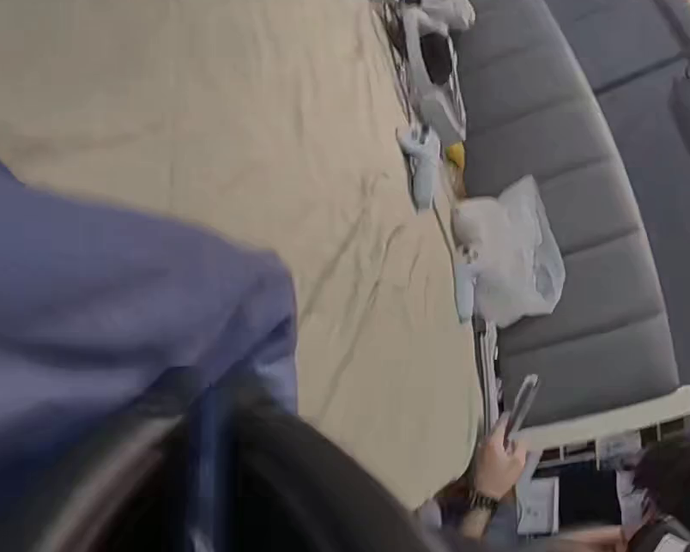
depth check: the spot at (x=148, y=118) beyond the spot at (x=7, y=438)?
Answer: Yes.
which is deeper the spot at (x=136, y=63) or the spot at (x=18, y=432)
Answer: spot at (x=136, y=63)
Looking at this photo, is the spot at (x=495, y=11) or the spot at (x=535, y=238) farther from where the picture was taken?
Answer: spot at (x=495, y=11)
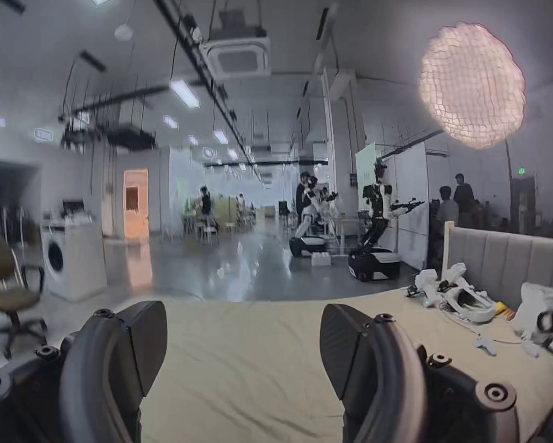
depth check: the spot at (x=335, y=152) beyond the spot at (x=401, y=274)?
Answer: Yes.
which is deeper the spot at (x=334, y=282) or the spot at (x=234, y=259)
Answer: spot at (x=234, y=259)
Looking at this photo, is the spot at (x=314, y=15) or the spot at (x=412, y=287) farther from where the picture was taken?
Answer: spot at (x=314, y=15)
